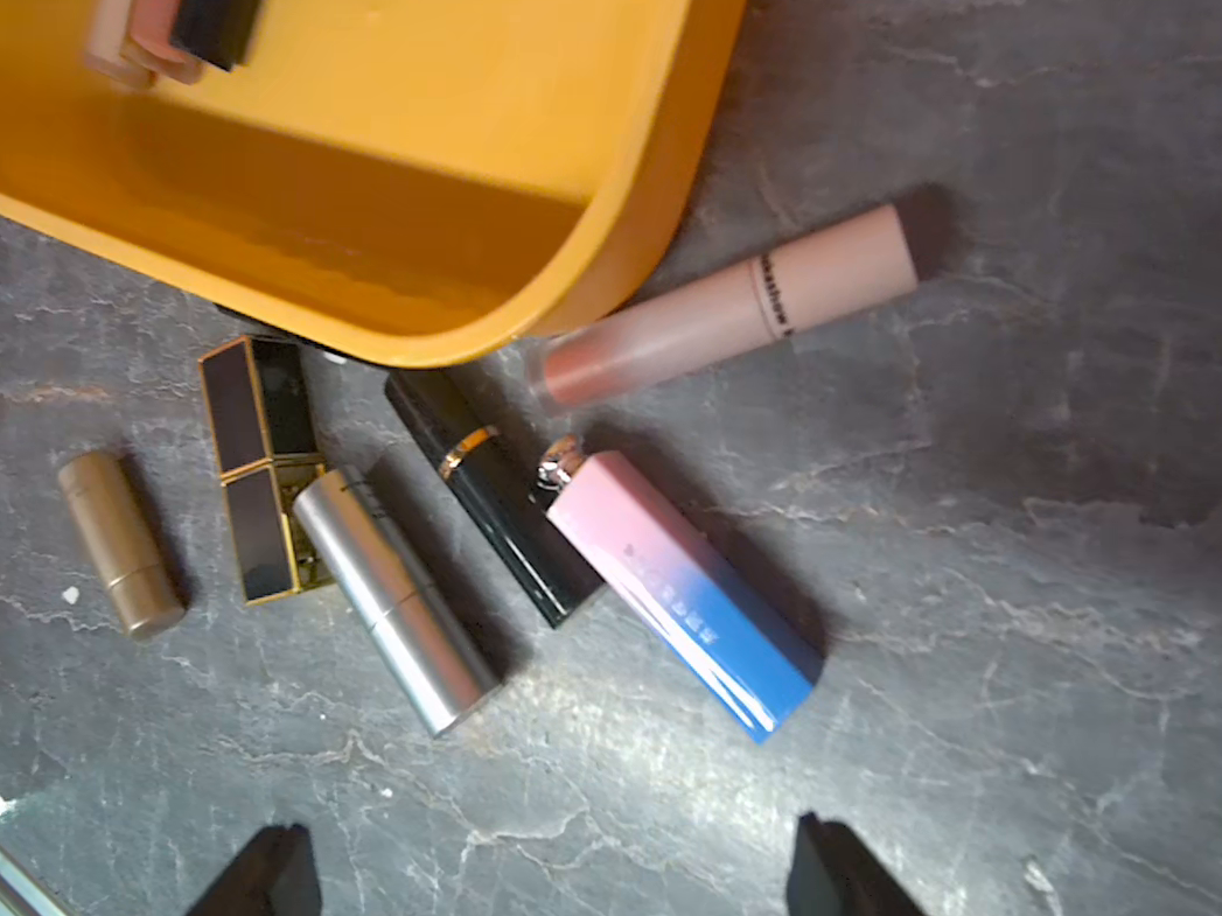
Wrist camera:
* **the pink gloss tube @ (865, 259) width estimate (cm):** 1.8
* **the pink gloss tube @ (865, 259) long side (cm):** 10.0
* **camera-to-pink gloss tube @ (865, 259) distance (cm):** 16.4
